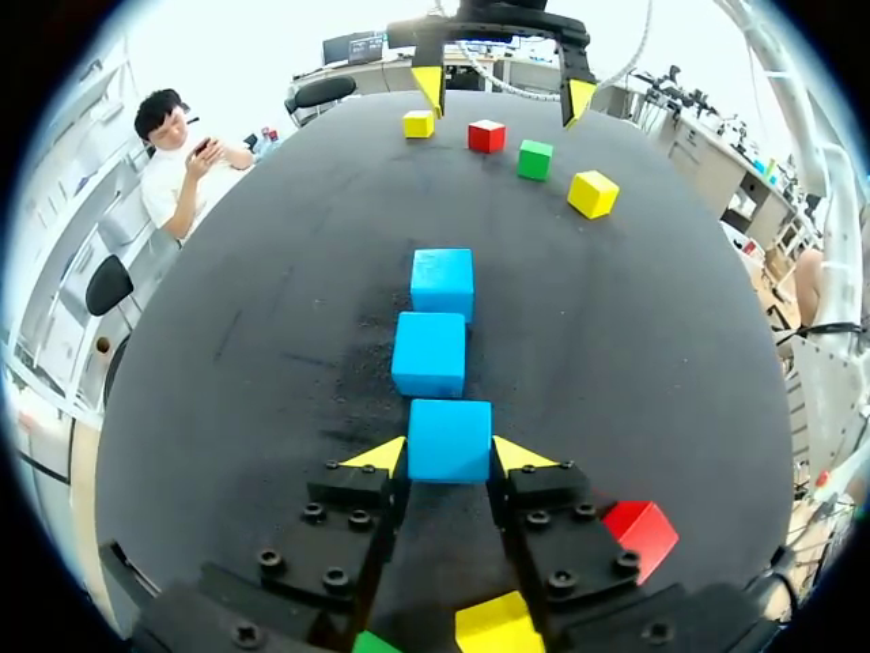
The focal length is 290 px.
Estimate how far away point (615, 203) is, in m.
0.23
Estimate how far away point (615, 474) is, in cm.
11.5
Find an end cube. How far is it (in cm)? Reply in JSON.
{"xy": [450, 436], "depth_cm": 10.0}
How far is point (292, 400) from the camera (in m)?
0.14
